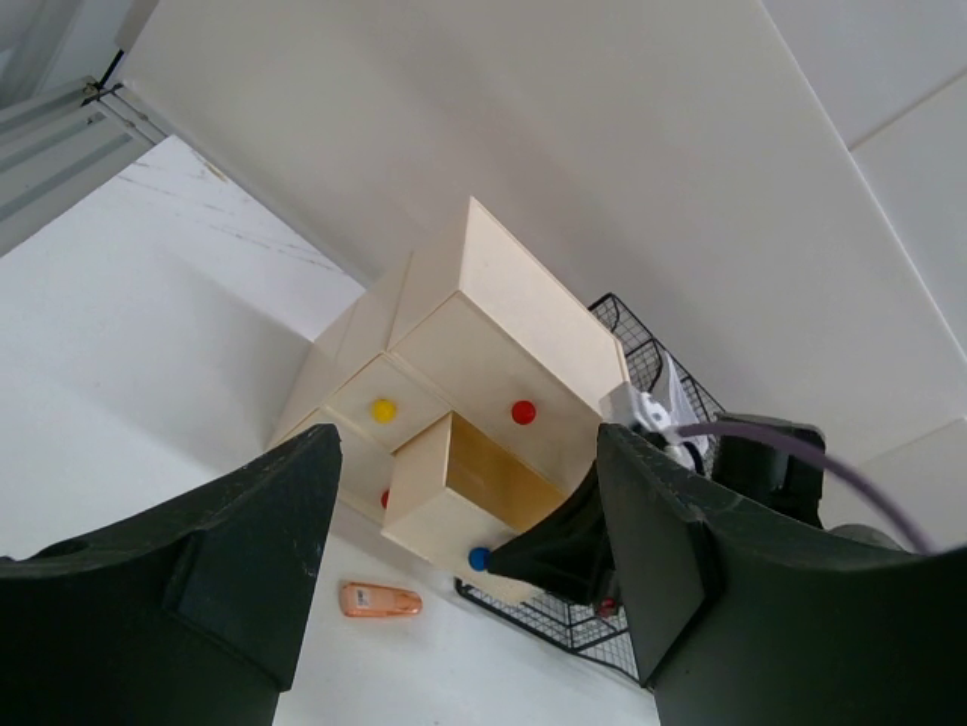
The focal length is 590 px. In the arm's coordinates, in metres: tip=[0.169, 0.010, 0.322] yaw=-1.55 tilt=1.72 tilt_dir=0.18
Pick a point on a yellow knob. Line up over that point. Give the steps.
Yellow knob: at (384, 409)
Spot straight below the gripper: below the picture
Gap right in the picture ≈ 0.096 m
Gap up in the picture ≈ 0.242 m
Picture right, in the arm's axes = (cos(yaw), sin(yaw)) = (cos(-1.55), sin(-1.55)) = (0.021, -1.000)
Picture up, in the arm's axes = (-sin(yaw), cos(yaw)) = (1.000, 0.021)
Move = gap right × picture right + gap up × picture up = 0.096 × (0.021, -1.000) + 0.242 × (1.000, 0.021) = (0.244, -0.091) m
Target = tip + move = (0.169, 0.010) + (0.244, -0.091) = (0.413, -0.081) m
Distance to move = √(0.244² + (-0.091)²) = 0.260 m
Lined up before the move (within 0.02 m)? 0.260 ≥ 0.02, so no
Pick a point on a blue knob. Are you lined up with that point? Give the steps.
Blue knob: at (478, 558)
Spot straight below the gripper: below the picture
Gap right in the picture ≈ 0.208 m
Gap up in the picture ≈ 0.163 m
Picture right, in the arm's axes = (cos(yaw), sin(yaw)) = (cos(-1.55), sin(-1.55)) = (0.021, -1.000)
Picture up, in the arm's axes = (-sin(yaw), cos(yaw)) = (1.000, 0.021)
Move = gap right × picture right + gap up × picture up = 0.208 × (0.021, -1.000) + 0.163 × (1.000, 0.021) = (0.167, -0.205) m
Target = tip + move = (0.169, 0.010) + (0.167, -0.205) = (0.336, -0.195) m
Distance to move = √(0.167² + (-0.205)²) = 0.264 m
Lined up (within 0.02 m)? 0.264 ≥ 0.02, so no
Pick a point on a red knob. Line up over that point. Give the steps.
Red knob: at (525, 412)
Spot straight below the gripper: below the picture
Gap right in the picture ≈ 0.173 m
Gap up in the picture ≈ 0.237 m
Picture right, in the arm's axes = (cos(yaw), sin(yaw)) = (cos(-1.55), sin(-1.55)) = (0.021, -1.000)
Picture up, in the arm's axes = (-sin(yaw), cos(yaw)) = (1.000, 0.021)
Move = gap right × picture right + gap up × picture up = 0.173 × (0.021, -1.000) + 0.237 × (1.000, 0.021) = (0.241, -0.168) m
Target = tip + move = (0.169, 0.010) + (0.241, -0.168) = (0.410, -0.158) m
Distance to move = √(0.241² + (-0.168)²) = 0.294 m
Lined up before the move (within 0.02 m)? 0.294 ≥ 0.02, so no
